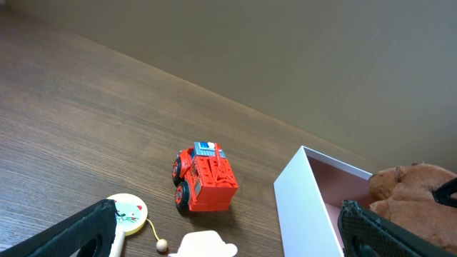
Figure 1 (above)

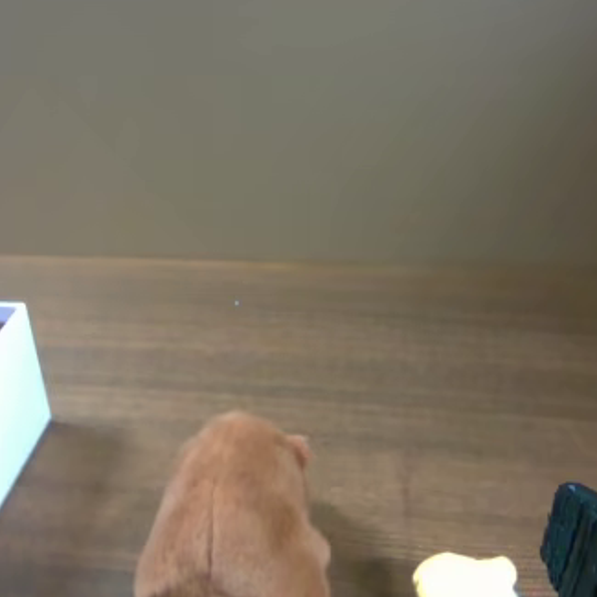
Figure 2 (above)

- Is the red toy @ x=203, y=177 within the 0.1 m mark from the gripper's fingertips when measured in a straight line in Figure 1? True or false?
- false
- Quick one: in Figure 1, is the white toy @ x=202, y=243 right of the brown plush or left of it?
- left
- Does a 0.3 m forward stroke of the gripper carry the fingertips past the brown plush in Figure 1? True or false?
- true
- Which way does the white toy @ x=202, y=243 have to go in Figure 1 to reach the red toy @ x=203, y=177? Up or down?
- up
